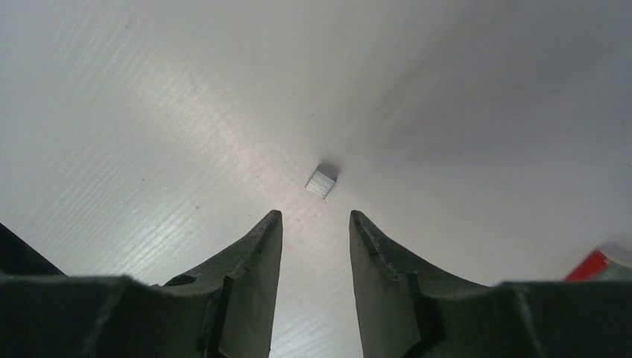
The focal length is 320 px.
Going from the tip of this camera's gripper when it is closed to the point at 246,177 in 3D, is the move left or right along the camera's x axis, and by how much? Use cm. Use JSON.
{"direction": "left", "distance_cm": 4.0}

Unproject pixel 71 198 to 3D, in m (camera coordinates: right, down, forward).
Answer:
(-0.167, 0.013, 0.214)

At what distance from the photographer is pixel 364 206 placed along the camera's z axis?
0.591ft

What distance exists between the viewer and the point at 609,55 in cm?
13.4

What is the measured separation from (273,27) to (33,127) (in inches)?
6.58

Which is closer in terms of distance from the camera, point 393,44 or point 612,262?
point 393,44

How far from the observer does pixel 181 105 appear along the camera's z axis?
17.4 cm

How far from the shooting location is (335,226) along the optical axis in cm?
18.8

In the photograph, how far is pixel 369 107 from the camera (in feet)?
0.520

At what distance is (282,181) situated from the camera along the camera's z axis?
182mm

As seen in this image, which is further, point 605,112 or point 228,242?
point 228,242

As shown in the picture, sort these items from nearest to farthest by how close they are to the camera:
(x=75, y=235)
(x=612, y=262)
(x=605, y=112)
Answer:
1. (x=605, y=112)
2. (x=612, y=262)
3. (x=75, y=235)

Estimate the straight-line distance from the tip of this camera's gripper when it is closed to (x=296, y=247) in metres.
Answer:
0.057

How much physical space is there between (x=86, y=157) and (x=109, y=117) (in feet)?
0.118

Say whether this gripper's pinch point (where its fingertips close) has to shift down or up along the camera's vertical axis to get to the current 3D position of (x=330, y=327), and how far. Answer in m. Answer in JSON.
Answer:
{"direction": "down", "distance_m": 0.085}

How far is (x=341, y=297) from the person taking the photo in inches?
8.23

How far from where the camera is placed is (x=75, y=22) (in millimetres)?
166

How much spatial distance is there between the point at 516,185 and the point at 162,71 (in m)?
0.193

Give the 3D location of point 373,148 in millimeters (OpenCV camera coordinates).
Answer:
(28, -16, 166)

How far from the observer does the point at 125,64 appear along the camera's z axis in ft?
0.560

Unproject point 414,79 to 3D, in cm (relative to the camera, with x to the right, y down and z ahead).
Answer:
(4.5, -4.7, 15.0)

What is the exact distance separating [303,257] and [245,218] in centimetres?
4.4

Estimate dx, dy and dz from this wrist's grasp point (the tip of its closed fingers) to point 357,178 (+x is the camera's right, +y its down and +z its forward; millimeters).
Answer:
(23, -17, 25)

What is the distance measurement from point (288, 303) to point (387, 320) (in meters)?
0.165

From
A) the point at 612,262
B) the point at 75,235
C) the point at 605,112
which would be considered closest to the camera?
the point at 605,112

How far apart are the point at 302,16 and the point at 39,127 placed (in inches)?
6.99

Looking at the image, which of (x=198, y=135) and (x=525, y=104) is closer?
(x=525, y=104)
